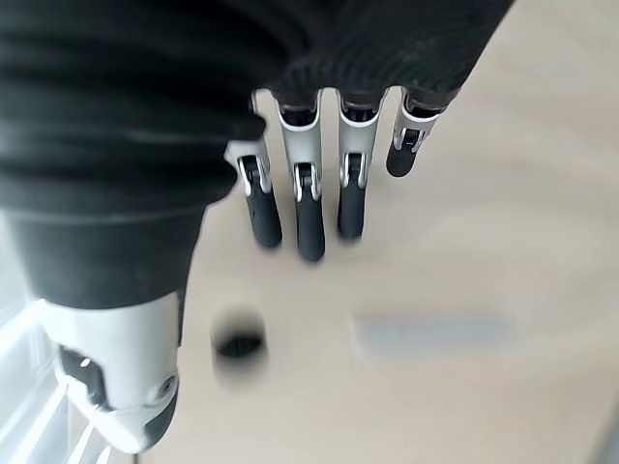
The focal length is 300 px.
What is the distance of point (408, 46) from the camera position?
6.3 centimetres

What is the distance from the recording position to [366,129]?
0.139 m

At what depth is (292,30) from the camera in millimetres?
52

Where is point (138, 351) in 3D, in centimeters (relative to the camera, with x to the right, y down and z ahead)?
(-3.4, 2.3, 6.7)

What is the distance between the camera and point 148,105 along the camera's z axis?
4.3 cm

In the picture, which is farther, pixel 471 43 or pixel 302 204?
pixel 302 204

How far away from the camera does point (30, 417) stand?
0.171 m

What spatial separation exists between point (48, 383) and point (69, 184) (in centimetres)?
20.3

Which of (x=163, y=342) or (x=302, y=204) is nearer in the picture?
(x=163, y=342)

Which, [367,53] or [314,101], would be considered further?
[314,101]

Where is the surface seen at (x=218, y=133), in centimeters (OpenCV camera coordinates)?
(-1.3, -1.9, 5.2)

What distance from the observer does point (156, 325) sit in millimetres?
67

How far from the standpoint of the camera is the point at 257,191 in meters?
0.168

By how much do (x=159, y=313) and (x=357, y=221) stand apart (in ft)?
0.503

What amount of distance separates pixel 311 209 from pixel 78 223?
13.7cm

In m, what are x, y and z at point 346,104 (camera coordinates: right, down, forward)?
(0.022, -0.059, 0.126)

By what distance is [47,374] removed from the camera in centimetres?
18.3

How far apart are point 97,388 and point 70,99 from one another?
0.195 ft

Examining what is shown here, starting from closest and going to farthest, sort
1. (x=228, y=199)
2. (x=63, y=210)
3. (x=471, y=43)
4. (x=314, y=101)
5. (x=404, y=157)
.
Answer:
1. (x=63, y=210)
2. (x=471, y=43)
3. (x=314, y=101)
4. (x=404, y=157)
5. (x=228, y=199)

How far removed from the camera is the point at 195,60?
0.144 ft

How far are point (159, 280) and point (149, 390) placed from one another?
0.034 m

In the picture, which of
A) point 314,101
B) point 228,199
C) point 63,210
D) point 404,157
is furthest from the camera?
point 228,199

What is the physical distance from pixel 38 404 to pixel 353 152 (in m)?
0.227
